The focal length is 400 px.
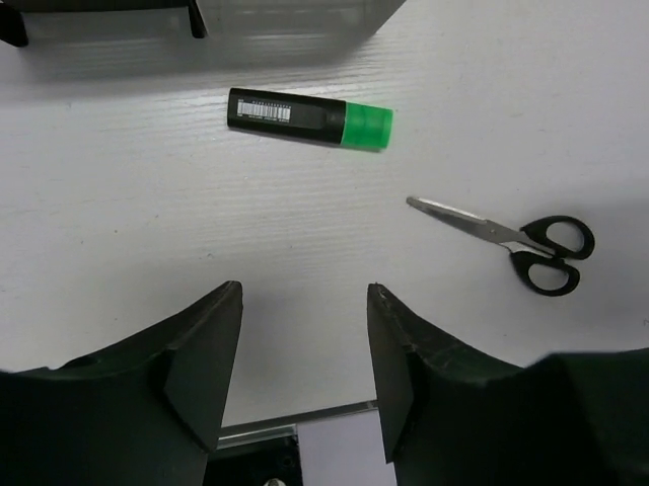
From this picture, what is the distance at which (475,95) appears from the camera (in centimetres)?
27.8

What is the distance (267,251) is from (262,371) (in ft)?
0.299

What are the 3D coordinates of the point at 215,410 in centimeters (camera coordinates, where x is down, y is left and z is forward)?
(4.9, 3.0, 11.9)

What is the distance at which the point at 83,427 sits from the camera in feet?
0.181

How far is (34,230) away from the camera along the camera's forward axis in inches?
9.81

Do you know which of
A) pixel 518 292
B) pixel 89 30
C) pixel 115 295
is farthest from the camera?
pixel 518 292

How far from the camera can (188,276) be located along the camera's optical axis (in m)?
0.272

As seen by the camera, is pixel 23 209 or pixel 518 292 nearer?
pixel 23 209

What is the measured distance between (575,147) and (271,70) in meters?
0.233

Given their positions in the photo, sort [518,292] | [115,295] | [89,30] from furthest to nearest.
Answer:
1. [518,292]
2. [115,295]
3. [89,30]

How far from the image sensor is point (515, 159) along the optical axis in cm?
29.3

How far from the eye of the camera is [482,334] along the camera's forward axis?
320 mm

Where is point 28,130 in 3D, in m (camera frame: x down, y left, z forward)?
(-0.070, 0.173, 0.237)

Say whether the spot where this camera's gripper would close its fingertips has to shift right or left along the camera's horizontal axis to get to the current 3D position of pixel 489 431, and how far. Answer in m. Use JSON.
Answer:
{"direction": "right", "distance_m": 0.028}

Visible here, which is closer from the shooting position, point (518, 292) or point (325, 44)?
point (325, 44)

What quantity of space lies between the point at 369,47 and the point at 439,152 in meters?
0.086

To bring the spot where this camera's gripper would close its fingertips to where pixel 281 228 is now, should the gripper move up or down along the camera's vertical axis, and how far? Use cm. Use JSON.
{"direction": "up", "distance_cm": 3.0}

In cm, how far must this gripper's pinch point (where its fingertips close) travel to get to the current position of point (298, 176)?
13.6

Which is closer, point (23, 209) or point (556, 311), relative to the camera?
point (23, 209)

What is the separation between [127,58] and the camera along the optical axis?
0.237 m

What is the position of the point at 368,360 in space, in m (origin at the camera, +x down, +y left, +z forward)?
(0.088, -0.040, 0.308)

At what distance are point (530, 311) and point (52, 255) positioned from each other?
1.166ft

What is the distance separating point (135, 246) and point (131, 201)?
29mm

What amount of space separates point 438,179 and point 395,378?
21.6cm

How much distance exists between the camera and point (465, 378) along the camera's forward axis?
6.0cm

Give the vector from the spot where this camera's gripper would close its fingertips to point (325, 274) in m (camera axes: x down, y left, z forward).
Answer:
(0.003, -0.011, 0.138)

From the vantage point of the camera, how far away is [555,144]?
295mm
